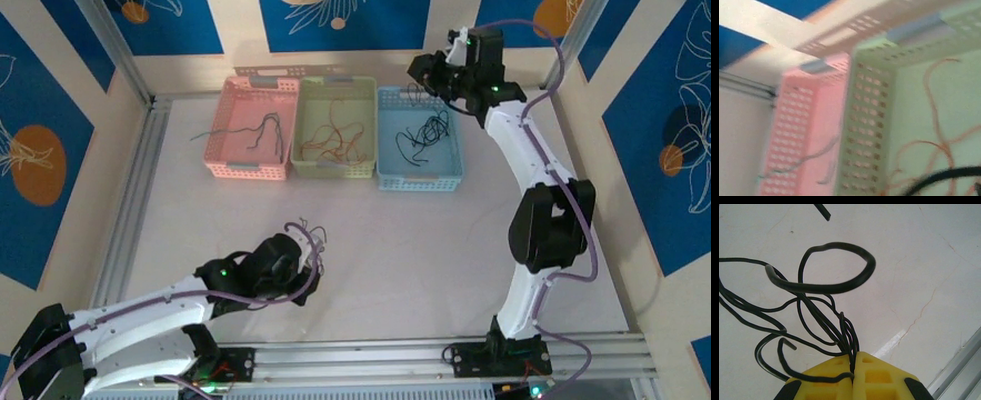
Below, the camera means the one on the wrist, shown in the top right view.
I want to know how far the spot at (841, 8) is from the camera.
~467 mm

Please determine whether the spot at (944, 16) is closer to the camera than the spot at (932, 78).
Yes

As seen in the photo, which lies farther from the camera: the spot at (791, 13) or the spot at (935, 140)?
The spot at (791, 13)

